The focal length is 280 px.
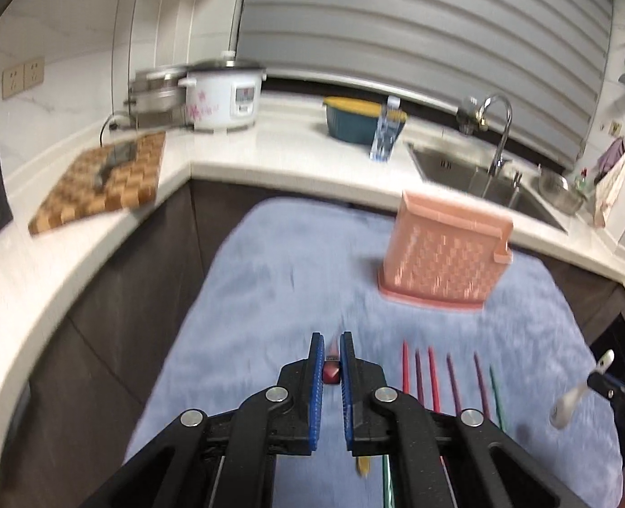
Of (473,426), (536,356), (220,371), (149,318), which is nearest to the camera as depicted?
(473,426)

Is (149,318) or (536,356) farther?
(149,318)

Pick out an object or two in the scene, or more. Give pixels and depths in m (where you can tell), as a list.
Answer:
- wooden cutting board [104,182]: 0.410 m
- dark red chopstick [331,368]

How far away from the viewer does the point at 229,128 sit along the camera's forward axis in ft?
2.49

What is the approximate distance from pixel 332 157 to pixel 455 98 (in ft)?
2.24

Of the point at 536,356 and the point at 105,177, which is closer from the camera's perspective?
the point at 536,356

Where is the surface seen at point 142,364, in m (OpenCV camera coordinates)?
(-0.382, 0.236, 0.500)

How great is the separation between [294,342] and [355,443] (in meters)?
0.26

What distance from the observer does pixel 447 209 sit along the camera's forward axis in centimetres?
35.9

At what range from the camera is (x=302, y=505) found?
6.65 inches

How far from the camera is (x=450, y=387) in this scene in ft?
0.90

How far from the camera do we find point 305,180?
575 mm

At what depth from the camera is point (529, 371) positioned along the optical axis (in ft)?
0.93

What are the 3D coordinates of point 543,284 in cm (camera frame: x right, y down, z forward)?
(50.8, 6.1, 45.8)

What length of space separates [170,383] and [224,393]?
0.217 feet

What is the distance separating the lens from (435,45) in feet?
2.54

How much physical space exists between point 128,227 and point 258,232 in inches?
9.44

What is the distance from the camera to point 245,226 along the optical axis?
1.667 ft
